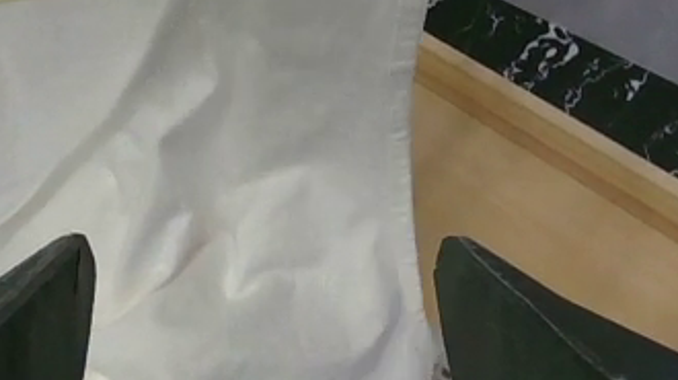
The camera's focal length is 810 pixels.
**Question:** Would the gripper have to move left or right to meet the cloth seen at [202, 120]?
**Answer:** left

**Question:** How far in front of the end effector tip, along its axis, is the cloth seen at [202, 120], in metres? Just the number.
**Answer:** 0.153

